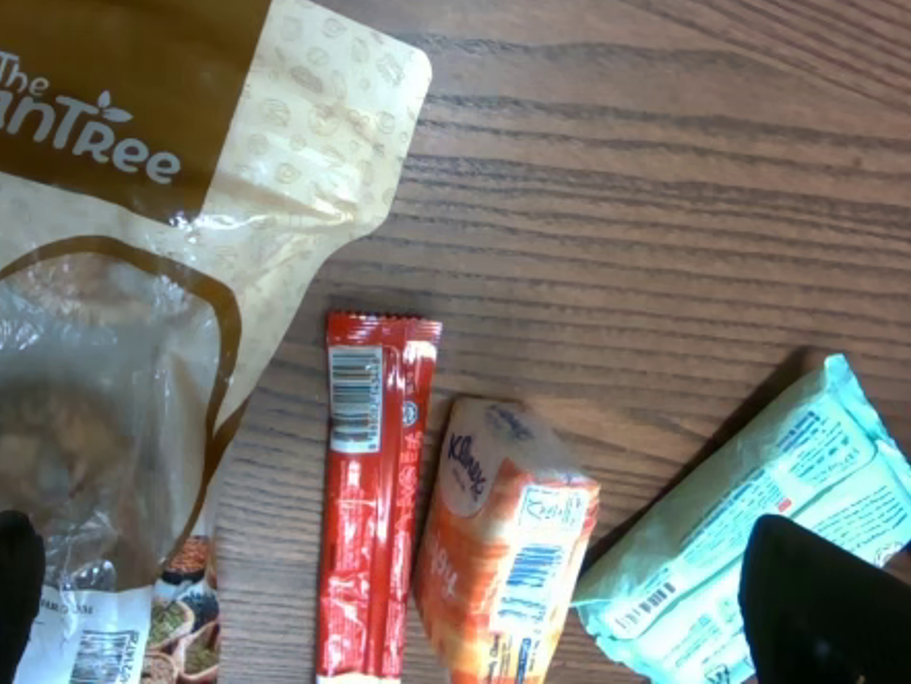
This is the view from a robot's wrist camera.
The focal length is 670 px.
(1) Please tell me the depth of the orange packet at pixel (513, 515) as seen from the camera.
A) 5.8 centimetres
B) 17.1 centimetres
C) 10.0 centimetres
Solution: B
(2) Along the approach direction, how far is the red stick pack past the fingertips?
A) 20.4 centimetres
B) 10.1 centimetres
Solution: B
(3) how much left or right till im lined up with the orange packet at pixel (513, 515)
A) right: 3.4 centimetres
B) left: 3.4 centimetres
Solution: A
